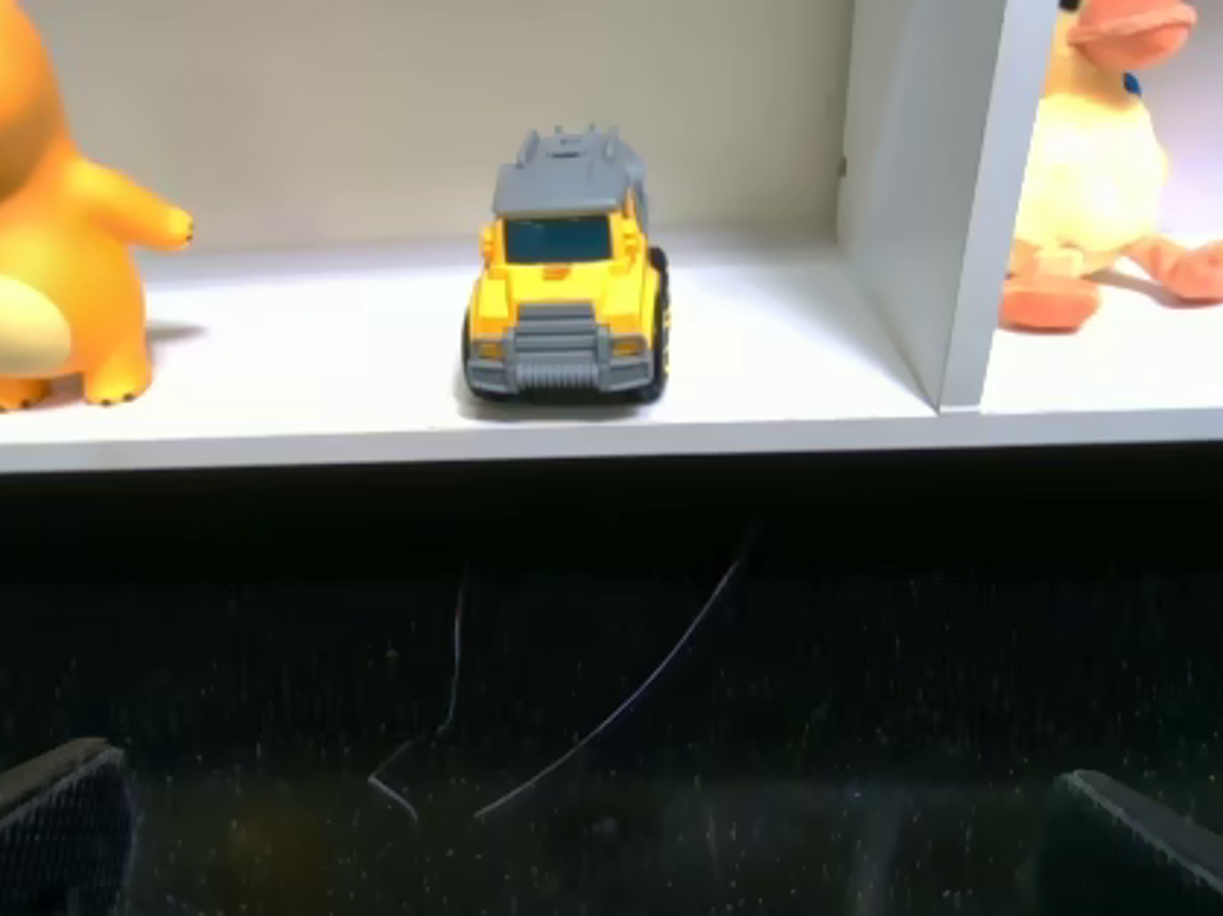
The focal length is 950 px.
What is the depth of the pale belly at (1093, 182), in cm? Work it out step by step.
Real size ≈ 4.6 cm
Edges: (1081, 251), (1108, 107)
Apparent size = √((1108 - 1081)² + (251 - 107)²) = 147 px
Depth = focal length × real size / apparent size = 950 × 4.6 / 147 = 29.7 cm
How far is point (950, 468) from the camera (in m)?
0.43
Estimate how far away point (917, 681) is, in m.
0.32
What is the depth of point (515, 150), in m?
0.43
